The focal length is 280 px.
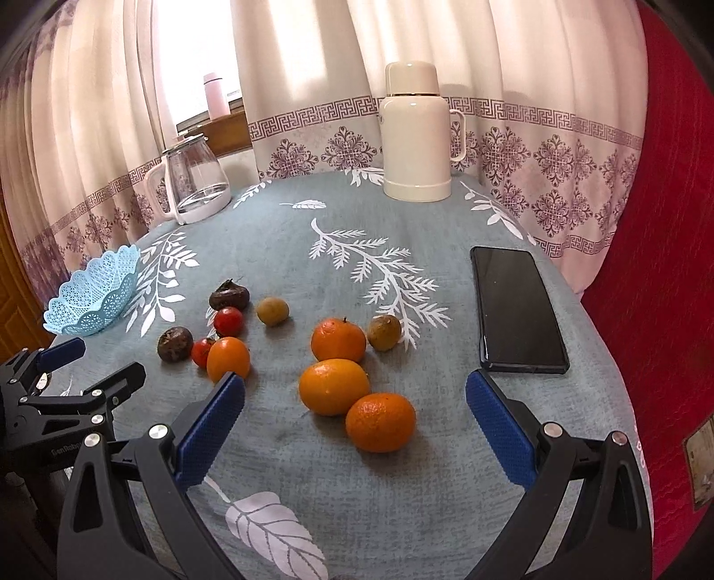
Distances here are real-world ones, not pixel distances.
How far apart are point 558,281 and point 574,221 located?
2.286ft

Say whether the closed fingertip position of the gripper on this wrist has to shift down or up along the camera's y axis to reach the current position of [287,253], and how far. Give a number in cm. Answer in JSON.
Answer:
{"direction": "up", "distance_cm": 9.0}

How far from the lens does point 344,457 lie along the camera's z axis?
145 millimetres

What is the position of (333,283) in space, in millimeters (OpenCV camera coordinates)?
(-22, -11, 283)

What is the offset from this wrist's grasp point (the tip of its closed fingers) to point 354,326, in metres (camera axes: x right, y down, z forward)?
(-0.001, -0.014, 0.068)

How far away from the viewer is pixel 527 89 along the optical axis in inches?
18.22

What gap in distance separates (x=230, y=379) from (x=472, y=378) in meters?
0.099

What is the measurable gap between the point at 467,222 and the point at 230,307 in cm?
31.5

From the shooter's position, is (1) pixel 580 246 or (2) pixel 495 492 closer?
(2) pixel 495 492

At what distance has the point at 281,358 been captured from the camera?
0.708ft

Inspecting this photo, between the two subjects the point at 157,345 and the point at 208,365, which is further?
the point at 157,345

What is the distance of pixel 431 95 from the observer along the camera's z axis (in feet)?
1.111

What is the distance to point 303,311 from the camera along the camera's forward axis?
0.843ft

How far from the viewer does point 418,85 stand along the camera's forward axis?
32.8cm

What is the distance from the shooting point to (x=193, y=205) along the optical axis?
525 millimetres

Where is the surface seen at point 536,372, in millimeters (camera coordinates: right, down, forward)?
(136, 58, 168)

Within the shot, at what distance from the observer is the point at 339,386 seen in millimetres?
158

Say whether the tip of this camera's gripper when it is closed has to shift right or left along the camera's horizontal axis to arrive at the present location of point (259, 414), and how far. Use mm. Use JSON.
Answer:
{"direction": "left", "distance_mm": 69}

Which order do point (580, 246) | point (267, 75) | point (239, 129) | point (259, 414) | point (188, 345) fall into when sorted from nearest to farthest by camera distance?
point (259, 414), point (188, 345), point (267, 75), point (239, 129), point (580, 246)

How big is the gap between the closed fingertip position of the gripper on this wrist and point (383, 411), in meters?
0.031

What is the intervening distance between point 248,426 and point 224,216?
45.7 cm

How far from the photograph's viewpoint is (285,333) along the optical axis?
237mm

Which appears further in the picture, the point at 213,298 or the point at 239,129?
the point at 239,129

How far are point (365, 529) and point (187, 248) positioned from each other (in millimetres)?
474

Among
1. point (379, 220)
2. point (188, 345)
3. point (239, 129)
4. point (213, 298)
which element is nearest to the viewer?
point (188, 345)

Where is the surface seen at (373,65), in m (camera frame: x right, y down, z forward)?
(0.045, -0.541, 0.482)

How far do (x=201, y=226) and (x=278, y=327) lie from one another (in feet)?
1.219
